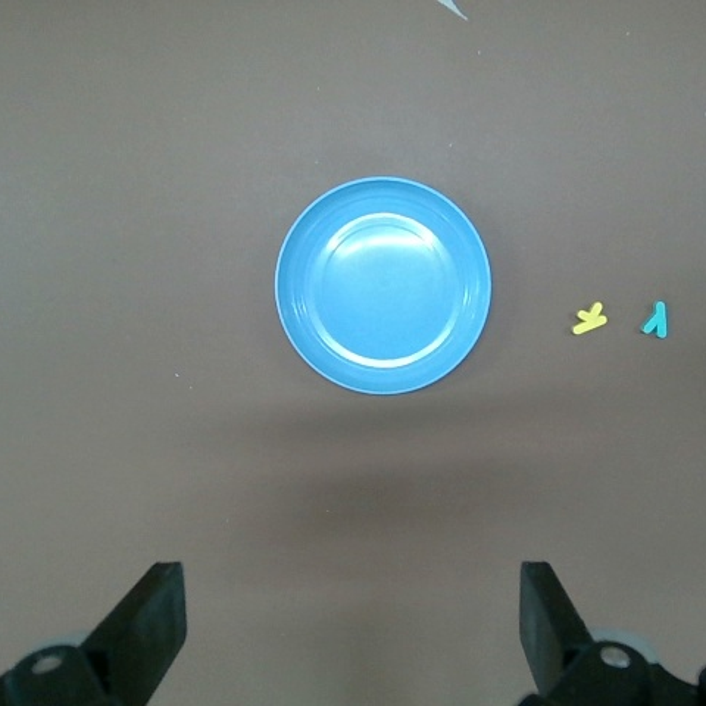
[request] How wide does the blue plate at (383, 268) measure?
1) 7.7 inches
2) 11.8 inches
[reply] 1) 7.7 inches
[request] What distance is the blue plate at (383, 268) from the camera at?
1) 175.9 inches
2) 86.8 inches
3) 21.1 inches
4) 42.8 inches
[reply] 3) 21.1 inches
